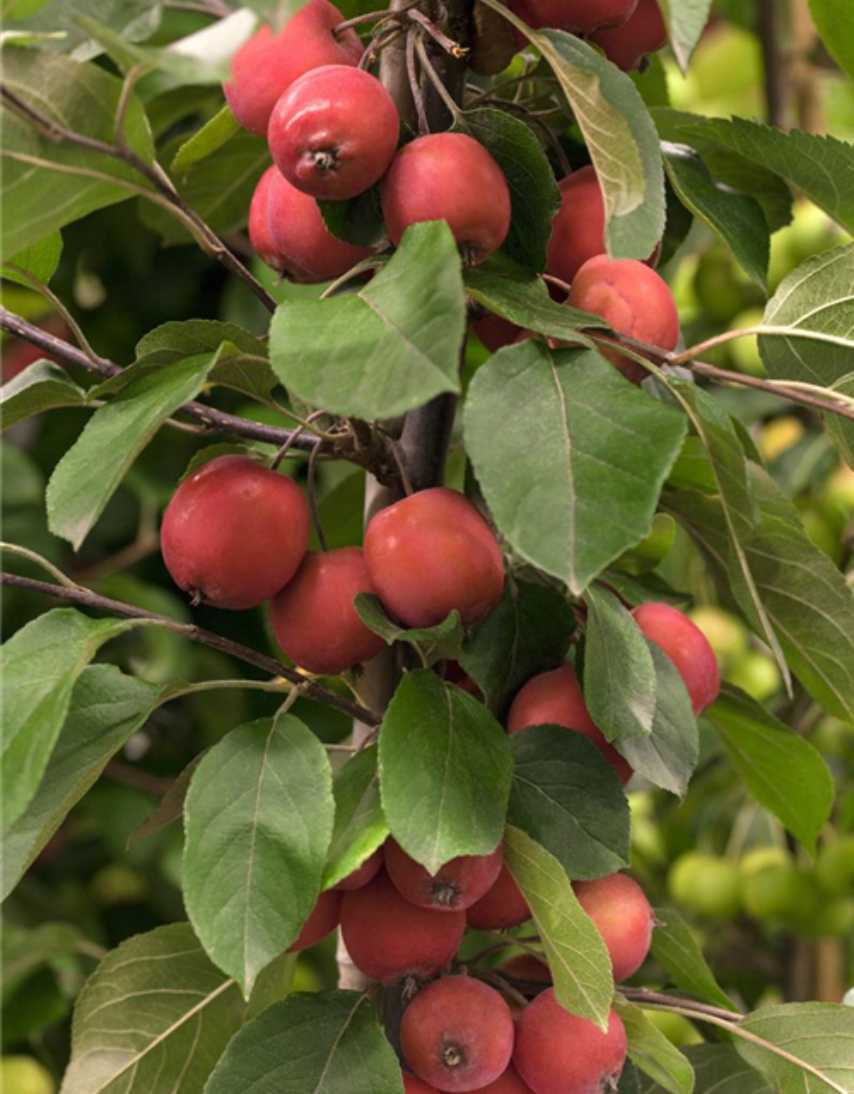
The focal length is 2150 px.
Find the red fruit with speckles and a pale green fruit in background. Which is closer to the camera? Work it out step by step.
Red fruit with speckles: at (234, 532), depth ≈ 57.7 cm
Pale green fruit in background: at (706, 884), depth ≈ 112.5 cm
Compare the depths: 57.7 < 112.5
Closer: red fruit with speckles
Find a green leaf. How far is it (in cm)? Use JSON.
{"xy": [255, 841], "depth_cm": 56.0}
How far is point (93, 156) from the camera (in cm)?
53.7
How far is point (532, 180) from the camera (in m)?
0.588
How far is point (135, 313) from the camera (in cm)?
120.1
